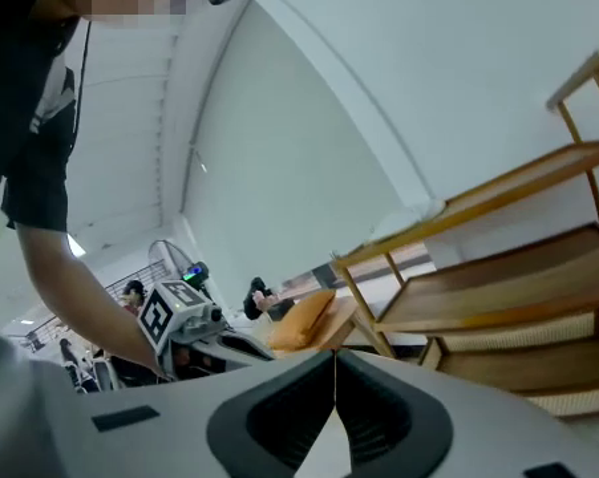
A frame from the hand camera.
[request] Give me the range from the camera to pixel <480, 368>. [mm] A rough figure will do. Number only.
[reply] 432
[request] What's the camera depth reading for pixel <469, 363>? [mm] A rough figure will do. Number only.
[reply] 480
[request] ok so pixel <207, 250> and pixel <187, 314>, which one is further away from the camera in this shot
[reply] pixel <207, 250>
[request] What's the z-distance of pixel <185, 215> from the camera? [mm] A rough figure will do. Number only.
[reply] 3581
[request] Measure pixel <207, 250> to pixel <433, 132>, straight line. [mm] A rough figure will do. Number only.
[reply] 3375
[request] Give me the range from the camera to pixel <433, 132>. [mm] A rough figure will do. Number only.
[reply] 544
